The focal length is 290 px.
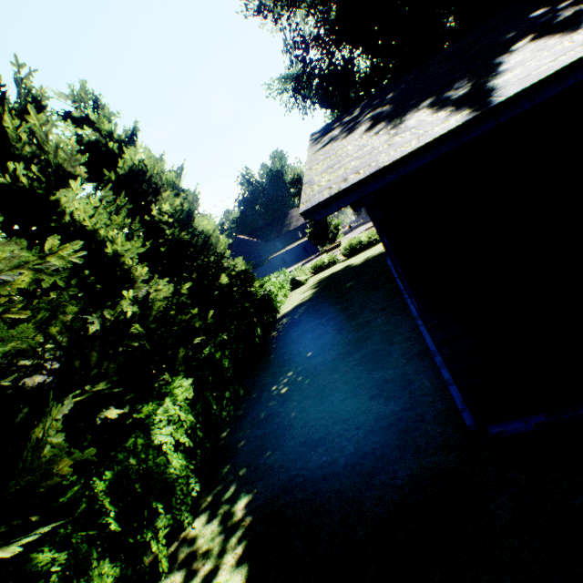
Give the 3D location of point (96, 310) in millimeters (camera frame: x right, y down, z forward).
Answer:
(-5792, 554, 8641)

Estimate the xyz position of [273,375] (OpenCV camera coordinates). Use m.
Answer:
(-0.58, 2.73, 9.44)

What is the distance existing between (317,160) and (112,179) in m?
11.4

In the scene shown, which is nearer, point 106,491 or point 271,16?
point 106,491

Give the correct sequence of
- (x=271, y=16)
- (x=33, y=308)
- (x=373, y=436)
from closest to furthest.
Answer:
(x=373, y=436)
(x=33, y=308)
(x=271, y=16)

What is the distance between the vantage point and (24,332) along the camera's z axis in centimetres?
324

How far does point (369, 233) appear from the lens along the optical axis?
27.7m

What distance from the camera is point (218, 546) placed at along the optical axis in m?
4.30

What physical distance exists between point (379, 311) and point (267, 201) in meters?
67.3

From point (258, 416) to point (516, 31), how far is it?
8.21 m

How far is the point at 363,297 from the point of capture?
1296 cm

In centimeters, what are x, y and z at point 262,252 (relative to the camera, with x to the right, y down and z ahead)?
(-648, -874, 6581)

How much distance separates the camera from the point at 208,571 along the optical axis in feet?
13.1

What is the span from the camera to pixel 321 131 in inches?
285

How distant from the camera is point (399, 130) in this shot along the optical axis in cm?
270

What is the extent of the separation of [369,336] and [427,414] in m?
4.02

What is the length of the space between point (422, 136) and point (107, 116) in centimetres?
1599

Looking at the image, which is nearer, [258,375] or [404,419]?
[404,419]

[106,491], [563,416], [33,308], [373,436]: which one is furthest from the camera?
[33,308]

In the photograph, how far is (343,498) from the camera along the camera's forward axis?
402 centimetres

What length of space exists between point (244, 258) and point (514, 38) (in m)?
64.6

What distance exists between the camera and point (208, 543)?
443 cm
